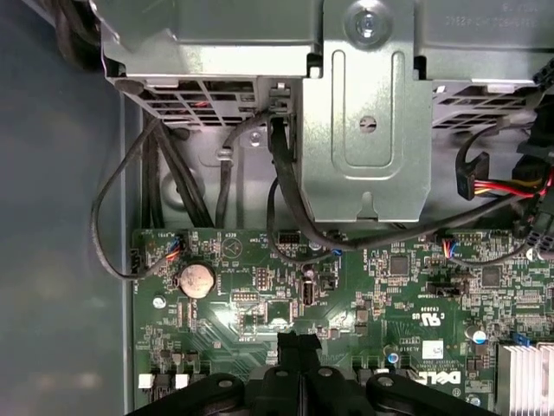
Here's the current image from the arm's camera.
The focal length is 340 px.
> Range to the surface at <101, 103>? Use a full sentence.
The estimated depth of the surface at <101, 103> from the camera is 6.8 inches.
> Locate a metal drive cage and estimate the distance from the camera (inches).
<363, 113>, 4.9 inches
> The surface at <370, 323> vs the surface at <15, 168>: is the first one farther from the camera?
Yep.
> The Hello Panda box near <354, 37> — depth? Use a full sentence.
This photo doesn't show any Hello Panda box.
